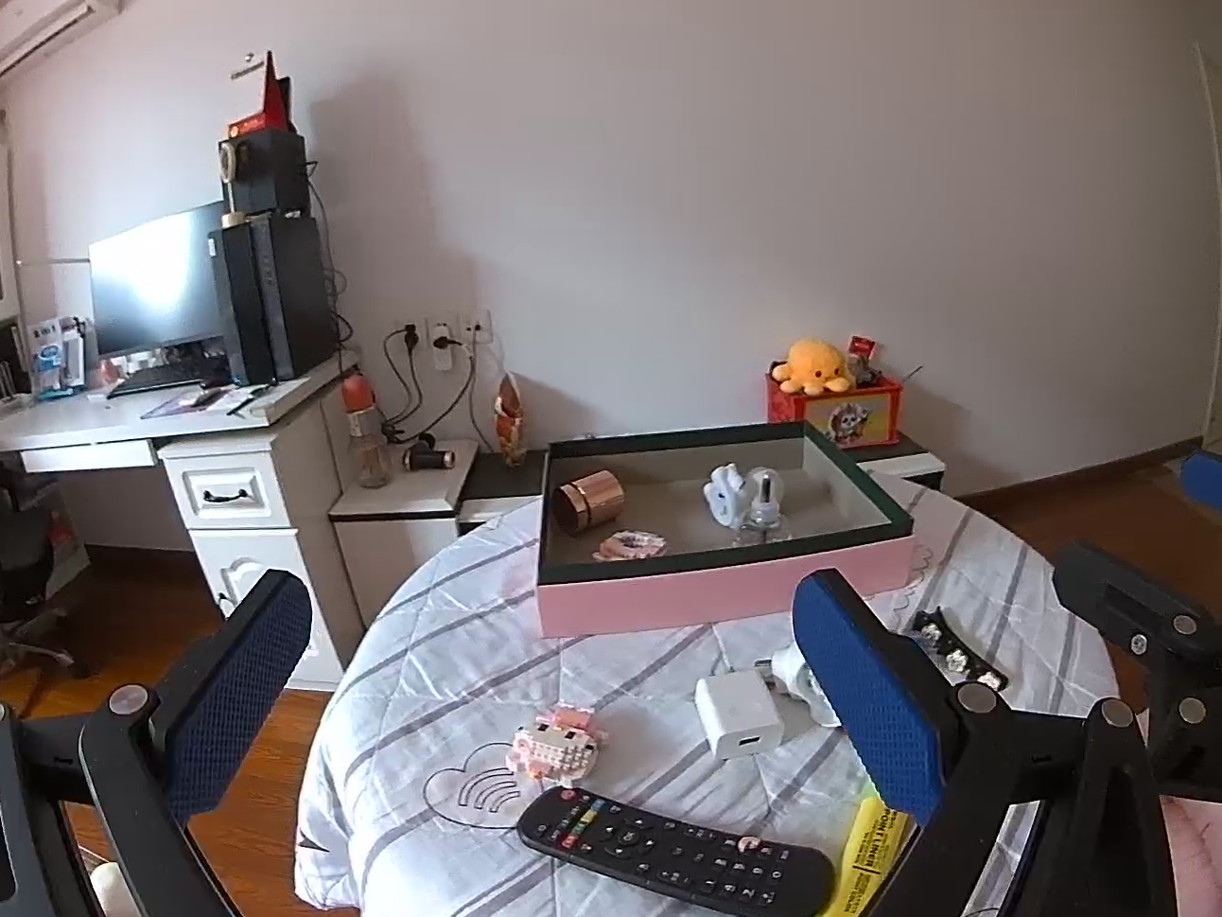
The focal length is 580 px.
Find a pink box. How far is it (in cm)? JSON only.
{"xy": [879, 561], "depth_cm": 36.0}
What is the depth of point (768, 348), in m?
1.47
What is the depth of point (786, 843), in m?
0.20
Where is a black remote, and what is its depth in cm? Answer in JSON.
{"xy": [752, 877], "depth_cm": 17.3}
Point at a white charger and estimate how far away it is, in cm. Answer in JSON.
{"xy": [741, 724], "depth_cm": 26.0}
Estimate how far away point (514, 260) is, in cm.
143.0
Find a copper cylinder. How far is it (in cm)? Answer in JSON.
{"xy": [589, 502], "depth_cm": 49.5}
